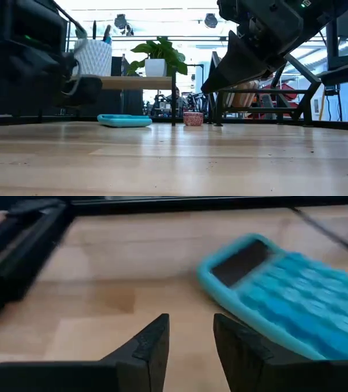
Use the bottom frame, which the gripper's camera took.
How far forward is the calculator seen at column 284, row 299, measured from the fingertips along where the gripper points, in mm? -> The calculator seen at column 284, row 299 is 48 millimeters ahead.
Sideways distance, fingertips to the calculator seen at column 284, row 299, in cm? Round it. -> About 8 centimeters right.
